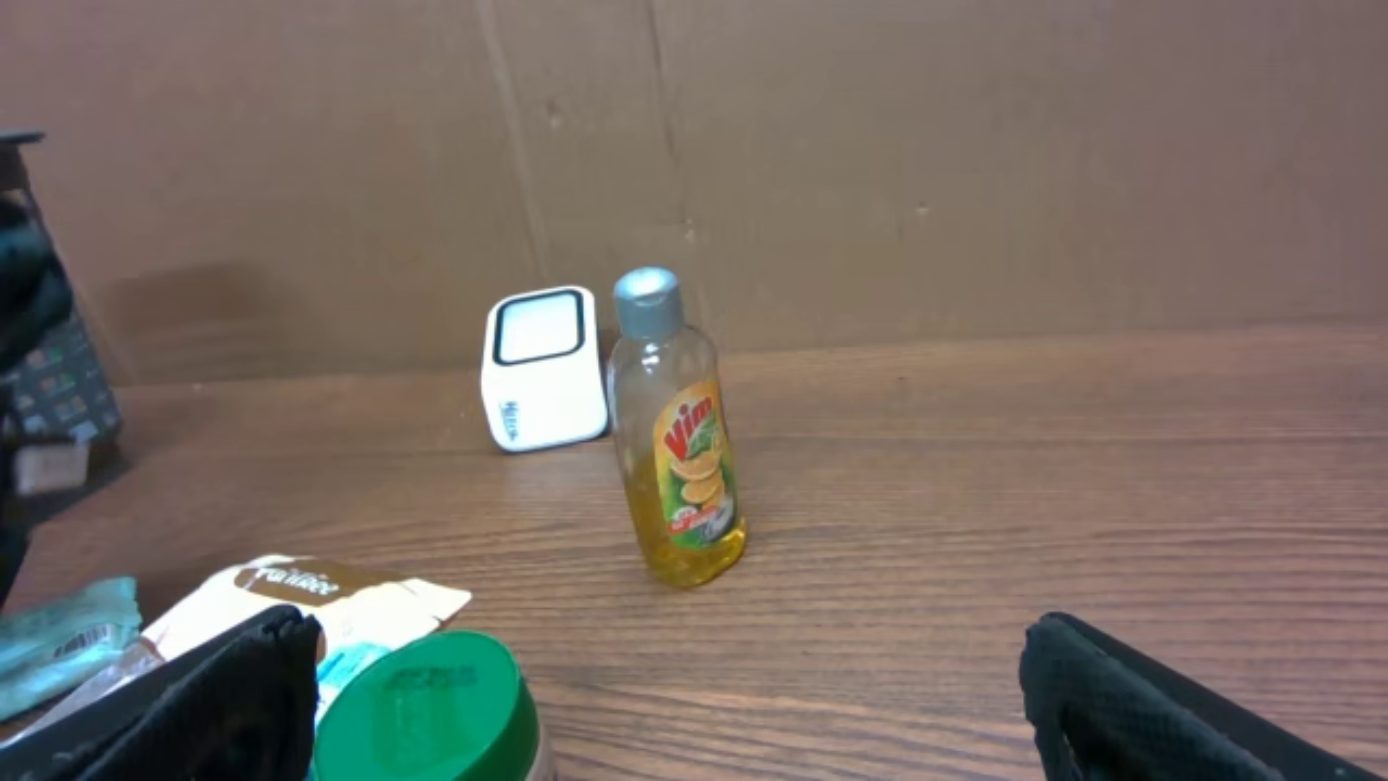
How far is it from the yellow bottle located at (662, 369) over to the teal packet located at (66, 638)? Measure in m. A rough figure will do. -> 0.36 m.
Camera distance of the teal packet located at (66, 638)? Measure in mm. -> 383 mm.
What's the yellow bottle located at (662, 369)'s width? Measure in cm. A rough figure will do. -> 6 cm.
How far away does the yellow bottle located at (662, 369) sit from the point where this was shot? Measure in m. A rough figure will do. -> 0.33 m.
